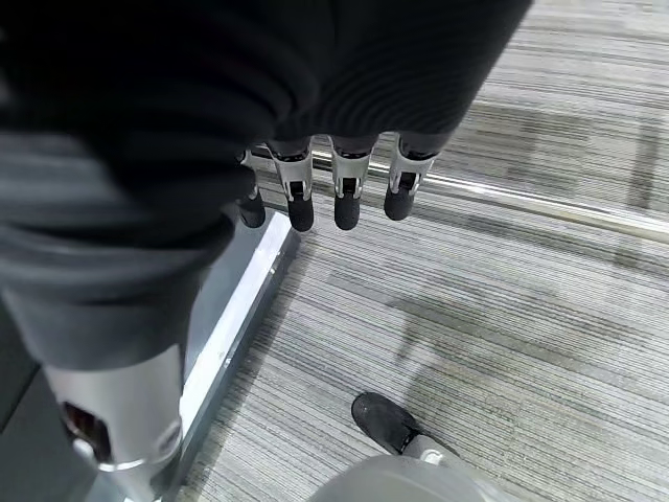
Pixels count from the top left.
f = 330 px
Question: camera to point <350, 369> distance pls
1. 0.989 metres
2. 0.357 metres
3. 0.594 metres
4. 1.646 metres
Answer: 3.

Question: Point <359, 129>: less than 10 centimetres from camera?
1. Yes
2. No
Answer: 1.

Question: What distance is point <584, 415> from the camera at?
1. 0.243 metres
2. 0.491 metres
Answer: 2.

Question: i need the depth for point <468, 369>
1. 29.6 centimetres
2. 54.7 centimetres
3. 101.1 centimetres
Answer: 2.

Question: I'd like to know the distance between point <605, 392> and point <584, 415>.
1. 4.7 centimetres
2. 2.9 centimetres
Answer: 1.

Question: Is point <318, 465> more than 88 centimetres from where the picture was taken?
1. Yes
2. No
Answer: 2.

